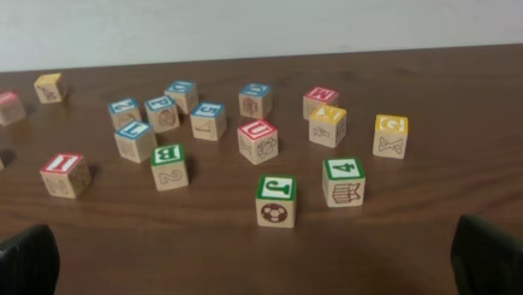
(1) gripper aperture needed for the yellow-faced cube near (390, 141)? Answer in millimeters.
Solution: 29
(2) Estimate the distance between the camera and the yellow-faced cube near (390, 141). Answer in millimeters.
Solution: 378
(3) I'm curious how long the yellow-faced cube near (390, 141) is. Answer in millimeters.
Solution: 42
